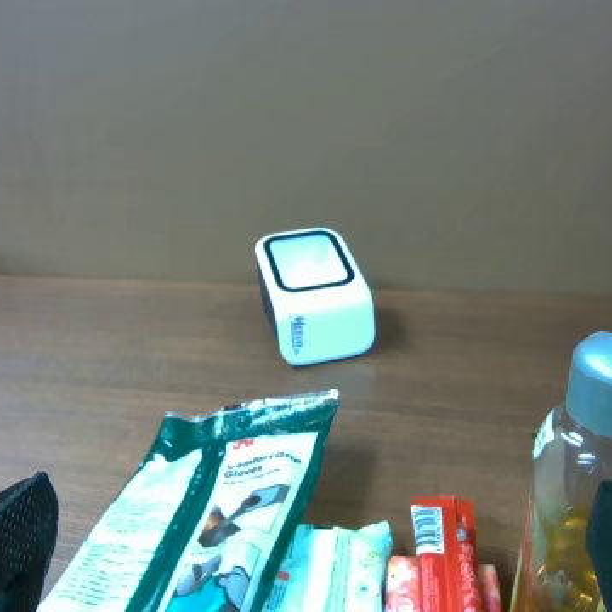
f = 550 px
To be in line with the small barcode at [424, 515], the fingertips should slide 0.05 m right.
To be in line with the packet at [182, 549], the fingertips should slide 0.08 m left.
